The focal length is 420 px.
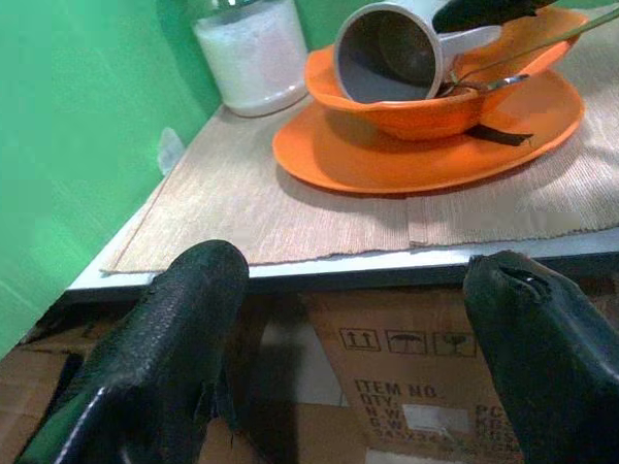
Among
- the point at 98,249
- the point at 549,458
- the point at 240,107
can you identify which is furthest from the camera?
the point at 240,107

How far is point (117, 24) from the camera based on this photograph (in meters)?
0.364

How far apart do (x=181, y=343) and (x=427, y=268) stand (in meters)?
0.194

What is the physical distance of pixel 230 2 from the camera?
0.386 metres

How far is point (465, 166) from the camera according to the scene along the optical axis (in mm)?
275

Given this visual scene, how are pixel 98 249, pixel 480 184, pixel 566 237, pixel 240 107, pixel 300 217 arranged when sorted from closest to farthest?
pixel 566 237 → pixel 480 184 → pixel 300 217 → pixel 98 249 → pixel 240 107

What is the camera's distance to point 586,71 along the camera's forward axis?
0.324 m

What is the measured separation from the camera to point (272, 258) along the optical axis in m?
0.280

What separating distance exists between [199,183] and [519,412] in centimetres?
34.3

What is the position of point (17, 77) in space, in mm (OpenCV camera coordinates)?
(-201, -106, 289)

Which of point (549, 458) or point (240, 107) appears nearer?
point (549, 458)

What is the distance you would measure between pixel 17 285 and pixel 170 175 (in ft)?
0.527

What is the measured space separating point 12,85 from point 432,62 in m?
0.291

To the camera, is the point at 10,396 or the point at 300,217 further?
the point at 10,396

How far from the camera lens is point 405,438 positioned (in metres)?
0.781

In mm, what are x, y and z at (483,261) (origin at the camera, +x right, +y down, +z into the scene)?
(39, 7, 92)

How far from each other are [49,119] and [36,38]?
2.23 inches

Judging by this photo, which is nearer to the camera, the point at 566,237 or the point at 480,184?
the point at 566,237

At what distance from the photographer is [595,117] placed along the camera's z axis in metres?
0.281

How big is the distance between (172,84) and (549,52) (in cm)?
33.8

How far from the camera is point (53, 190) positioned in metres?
0.310

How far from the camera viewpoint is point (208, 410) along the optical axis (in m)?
0.077

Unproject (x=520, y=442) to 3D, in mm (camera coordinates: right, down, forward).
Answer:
(39, 39, 75)
